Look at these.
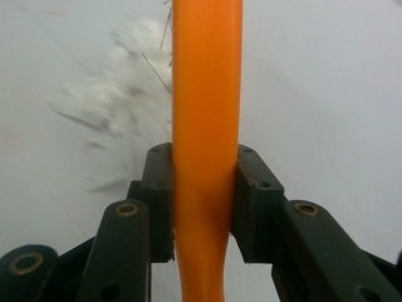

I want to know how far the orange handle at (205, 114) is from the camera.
0.087m
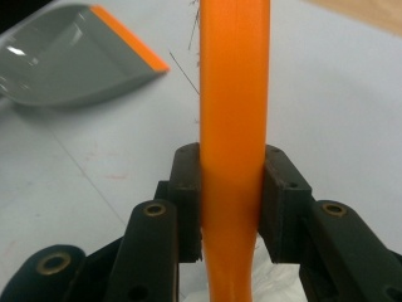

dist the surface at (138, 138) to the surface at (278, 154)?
0.178m
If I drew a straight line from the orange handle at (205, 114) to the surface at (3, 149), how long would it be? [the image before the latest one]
0.198m
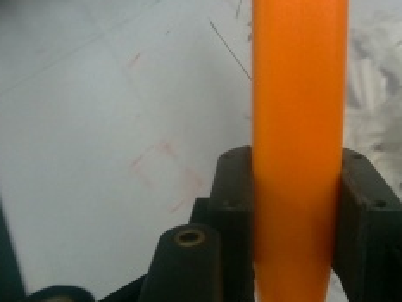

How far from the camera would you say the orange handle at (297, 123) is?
0.084m
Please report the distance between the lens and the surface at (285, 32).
0.082m
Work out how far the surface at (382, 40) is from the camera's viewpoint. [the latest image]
0.220m
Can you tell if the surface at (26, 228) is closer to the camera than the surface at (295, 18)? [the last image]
no
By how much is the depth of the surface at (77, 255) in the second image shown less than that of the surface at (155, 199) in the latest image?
0.161m
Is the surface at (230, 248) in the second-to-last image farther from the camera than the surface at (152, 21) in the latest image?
no
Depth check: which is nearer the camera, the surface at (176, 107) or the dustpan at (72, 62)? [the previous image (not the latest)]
the surface at (176, 107)
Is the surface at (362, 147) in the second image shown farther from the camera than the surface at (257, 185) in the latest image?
yes
